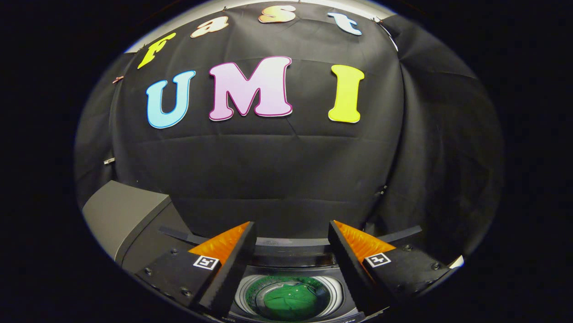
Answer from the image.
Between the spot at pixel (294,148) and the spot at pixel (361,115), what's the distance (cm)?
37.1
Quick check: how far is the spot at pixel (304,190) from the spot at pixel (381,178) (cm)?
46.6
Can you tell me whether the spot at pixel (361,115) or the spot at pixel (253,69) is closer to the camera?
spot at pixel (253,69)
